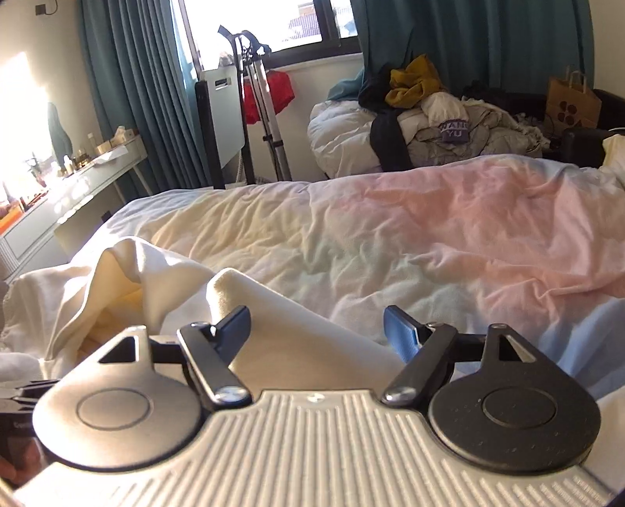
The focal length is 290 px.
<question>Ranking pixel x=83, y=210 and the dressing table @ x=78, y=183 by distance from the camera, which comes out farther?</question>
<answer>pixel x=83, y=210</answer>
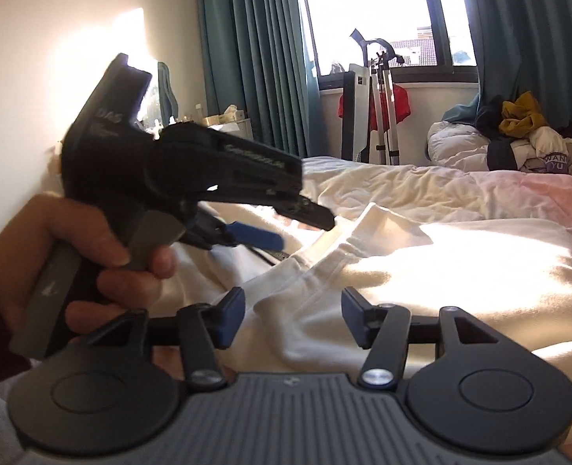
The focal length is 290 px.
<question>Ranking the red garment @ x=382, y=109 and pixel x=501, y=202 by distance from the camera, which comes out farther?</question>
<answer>red garment @ x=382, y=109</answer>
